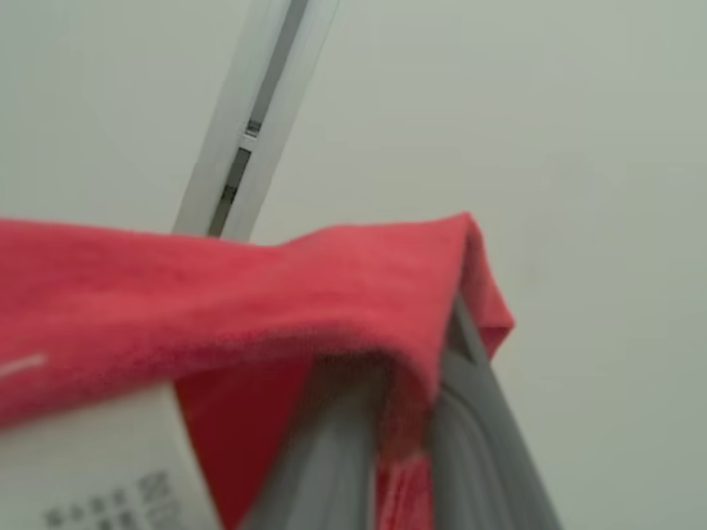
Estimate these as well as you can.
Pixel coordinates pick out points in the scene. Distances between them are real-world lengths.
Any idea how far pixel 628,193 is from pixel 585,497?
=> around 36 cm
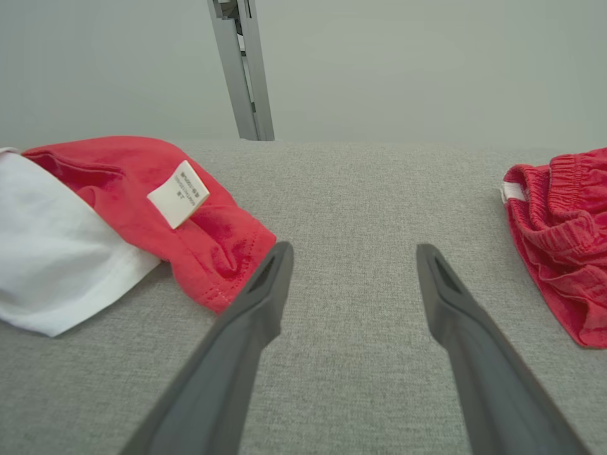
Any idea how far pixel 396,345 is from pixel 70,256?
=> around 18 cm
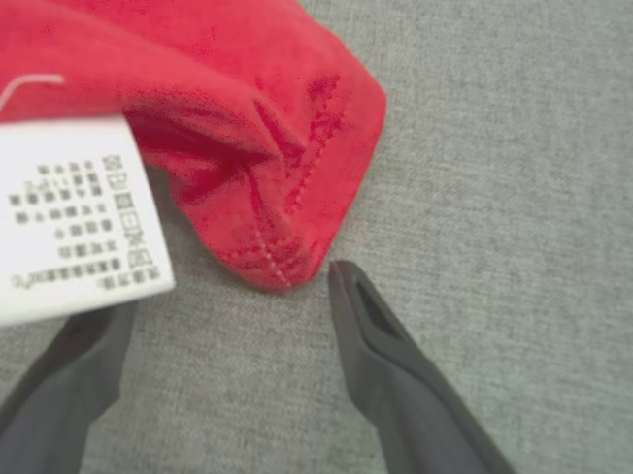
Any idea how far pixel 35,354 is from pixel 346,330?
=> around 6 cm
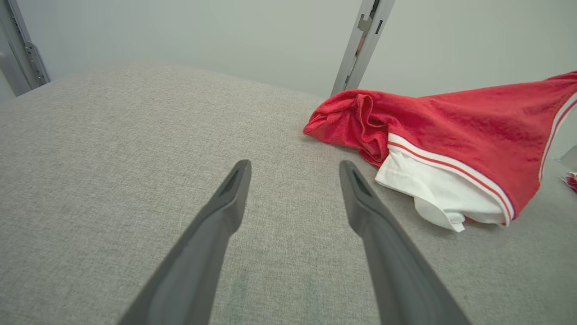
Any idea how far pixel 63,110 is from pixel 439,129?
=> around 42 cm
